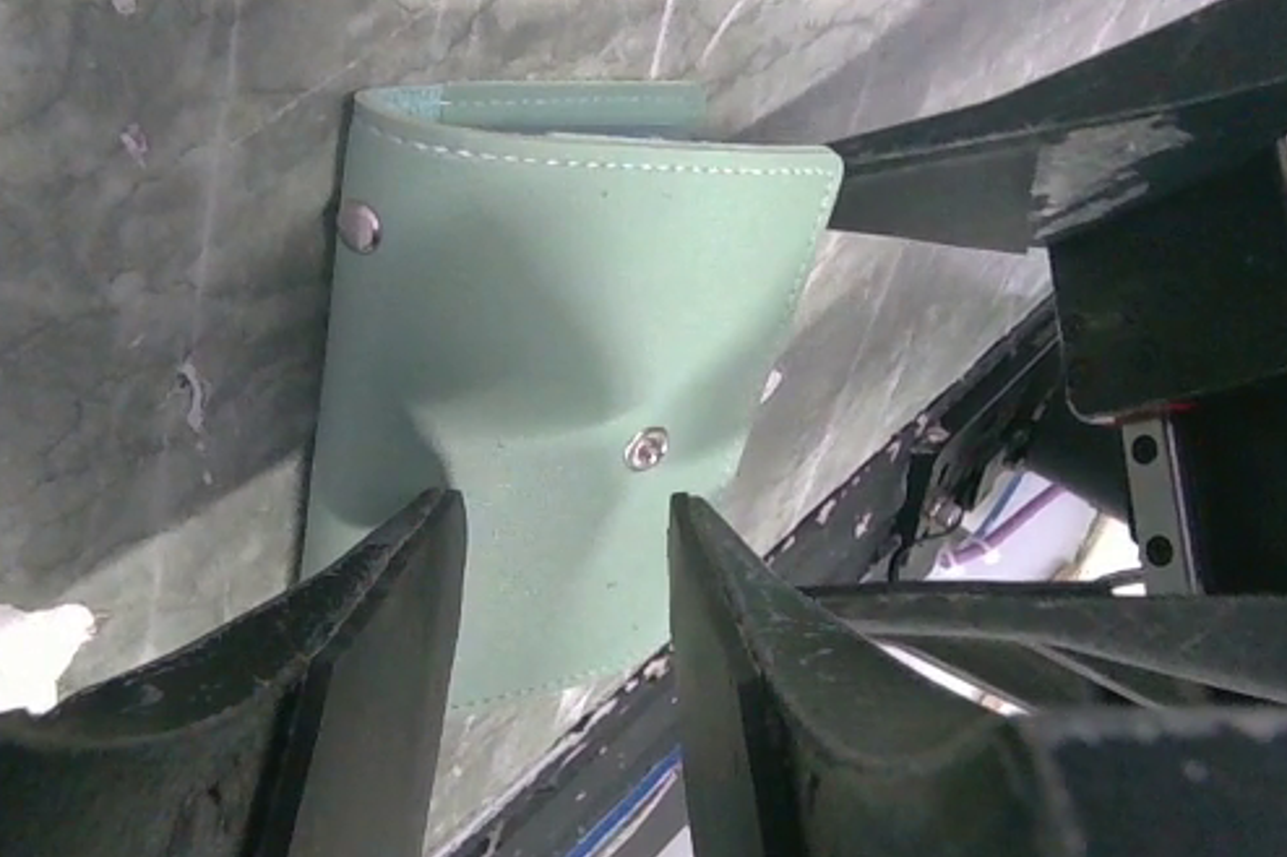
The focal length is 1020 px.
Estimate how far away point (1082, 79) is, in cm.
16.2
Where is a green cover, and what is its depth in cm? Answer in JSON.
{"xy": [582, 280], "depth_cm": 14.0}
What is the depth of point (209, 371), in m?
0.134
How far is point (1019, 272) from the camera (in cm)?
37.1
